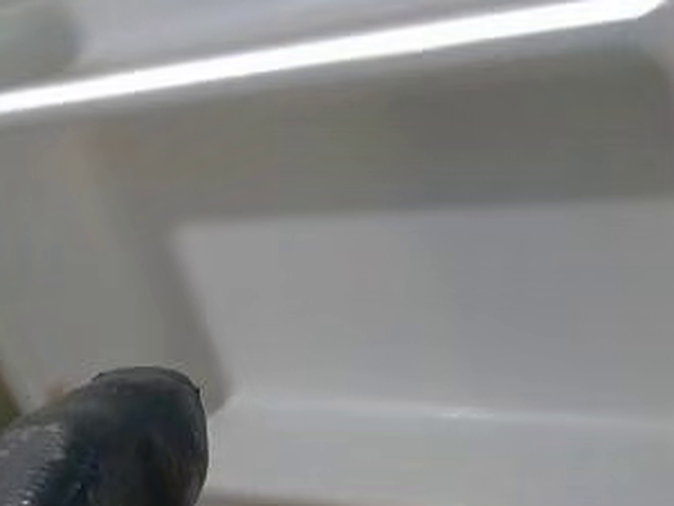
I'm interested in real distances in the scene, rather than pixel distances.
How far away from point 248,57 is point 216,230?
0.452ft

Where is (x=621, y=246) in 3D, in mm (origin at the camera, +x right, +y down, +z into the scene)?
(104, -2, 329)

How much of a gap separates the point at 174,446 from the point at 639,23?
0.20 m

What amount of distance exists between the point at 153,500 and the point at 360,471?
1.152 ft

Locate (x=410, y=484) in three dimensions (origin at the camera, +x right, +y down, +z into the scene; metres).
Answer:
(0.033, 0.106, 0.408)

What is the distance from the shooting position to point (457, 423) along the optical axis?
16.30 inches

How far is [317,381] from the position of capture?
0.45 m

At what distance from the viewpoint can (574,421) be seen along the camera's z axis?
38.1 cm

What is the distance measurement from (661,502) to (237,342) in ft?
0.73

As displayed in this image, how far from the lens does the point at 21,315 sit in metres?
0.46

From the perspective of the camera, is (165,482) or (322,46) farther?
(322,46)

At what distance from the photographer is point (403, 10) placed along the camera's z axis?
0.30 m

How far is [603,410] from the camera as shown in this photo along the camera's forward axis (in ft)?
1.23

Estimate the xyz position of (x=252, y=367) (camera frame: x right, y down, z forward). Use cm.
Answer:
(-4.3, 5.9, 46.9)

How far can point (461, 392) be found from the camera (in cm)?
41.1

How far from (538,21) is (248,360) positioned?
26.3cm

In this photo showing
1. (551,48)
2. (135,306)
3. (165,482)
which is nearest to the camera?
(165,482)

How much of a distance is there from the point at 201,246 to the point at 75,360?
95mm

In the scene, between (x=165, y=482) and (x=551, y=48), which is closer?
(x=165, y=482)

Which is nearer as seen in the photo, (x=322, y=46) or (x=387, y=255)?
(x=322, y=46)

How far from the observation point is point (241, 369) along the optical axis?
47.4cm

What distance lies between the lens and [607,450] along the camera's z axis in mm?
368

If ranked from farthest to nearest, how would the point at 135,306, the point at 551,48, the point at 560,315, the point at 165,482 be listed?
the point at 135,306, the point at 560,315, the point at 551,48, the point at 165,482
